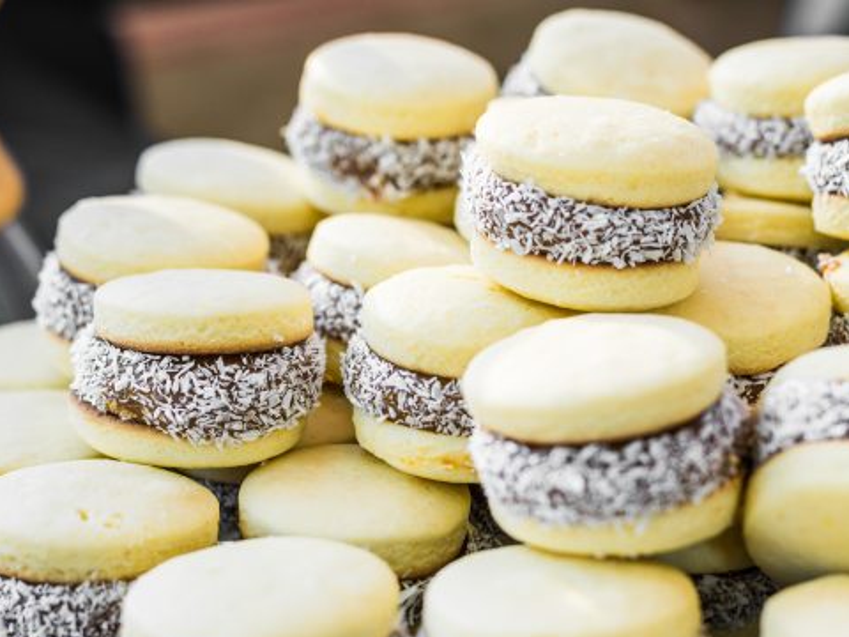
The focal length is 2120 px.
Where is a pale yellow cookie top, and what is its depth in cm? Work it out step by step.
Pixel: (558, 613)
Opposite edges: (423, 609), (699, 616)
Size in the image = √((699 − 423)² + (616 − 609)²) = 276 px
Physical size ≈ 5.2 cm
Depth = focal length × physical size ÷ size in the image = 2120 × 5.2 ÷ 276 = 39.9 cm
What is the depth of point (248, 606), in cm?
40.5
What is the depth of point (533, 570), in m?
0.416
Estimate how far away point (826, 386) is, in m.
0.421
